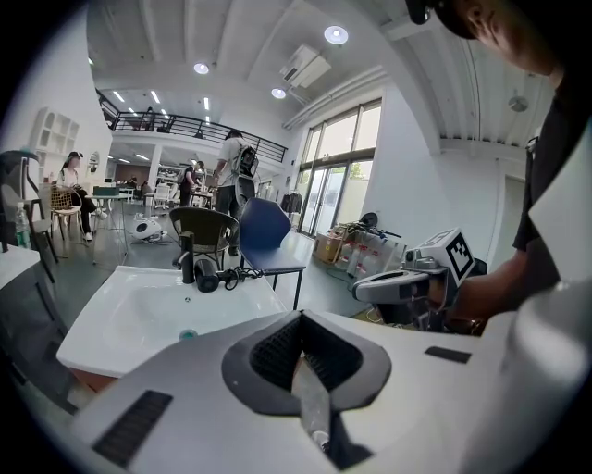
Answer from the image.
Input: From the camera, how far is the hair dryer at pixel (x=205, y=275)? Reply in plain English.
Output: The hair dryer at pixel (x=205, y=275) lies at roughly 0.39 m from the camera.
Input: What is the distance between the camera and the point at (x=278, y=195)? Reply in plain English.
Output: The estimated depth of the point at (x=278, y=195) from the camera is 5.62 m.
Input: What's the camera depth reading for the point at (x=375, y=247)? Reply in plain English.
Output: The photo places the point at (x=375, y=247) at a depth of 1.98 m.
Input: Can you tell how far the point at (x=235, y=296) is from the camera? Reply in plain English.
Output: The point at (x=235, y=296) has a depth from the camera of 0.43 m.
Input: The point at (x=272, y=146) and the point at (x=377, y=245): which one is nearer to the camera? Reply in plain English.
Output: Weighing the point at (x=272, y=146) against the point at (x=377, y=245) for camera distance, the nearer is the point at (x=377, y=245).
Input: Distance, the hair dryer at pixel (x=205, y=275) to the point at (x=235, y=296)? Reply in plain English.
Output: Measured point to point, the hair dryer at pixel (x=205, y=275) and the point at (x=235, y=296) are 0.12 m apart.
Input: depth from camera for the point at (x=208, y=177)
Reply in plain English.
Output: The depth of the point at (x=208, y=177) is 5.06 m.
